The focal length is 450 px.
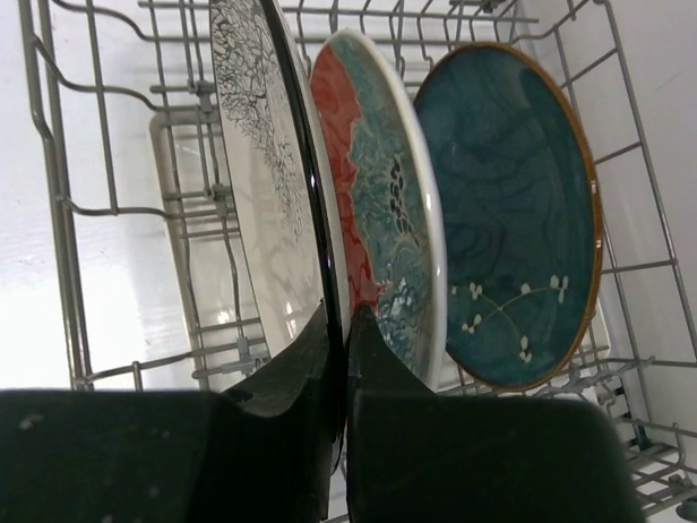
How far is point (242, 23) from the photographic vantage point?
0.588 ft

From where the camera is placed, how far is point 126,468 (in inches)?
1.23

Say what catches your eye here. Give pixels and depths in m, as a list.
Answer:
- red plate (376, 182): 0.239 m
- grey-white plate (268, 182): 0.214 m
- teal-blue plate (506, 216): 0.268 m

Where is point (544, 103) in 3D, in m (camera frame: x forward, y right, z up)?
(0.202, 0.091, 0.073)

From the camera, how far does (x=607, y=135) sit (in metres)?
0.49

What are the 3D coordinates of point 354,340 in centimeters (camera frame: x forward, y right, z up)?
(10.8, 0.2, -1.9)

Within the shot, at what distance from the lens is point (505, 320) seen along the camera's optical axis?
28.7 centimetres

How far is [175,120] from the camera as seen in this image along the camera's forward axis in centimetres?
34.4

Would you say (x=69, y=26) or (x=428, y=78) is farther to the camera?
(x=69, y=26)

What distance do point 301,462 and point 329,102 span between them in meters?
0.24

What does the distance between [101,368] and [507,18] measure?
0.47 m

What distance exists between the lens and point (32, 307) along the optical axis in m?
0.34

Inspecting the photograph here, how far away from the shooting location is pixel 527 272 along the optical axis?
26.0 cm

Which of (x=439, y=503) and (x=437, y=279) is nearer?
(x=439, y=503)

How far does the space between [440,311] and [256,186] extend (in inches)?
4.82

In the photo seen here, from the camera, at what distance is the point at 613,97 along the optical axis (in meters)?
0.47

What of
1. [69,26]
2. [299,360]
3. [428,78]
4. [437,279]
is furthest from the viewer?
[69,26]

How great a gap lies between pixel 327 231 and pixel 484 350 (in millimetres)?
226
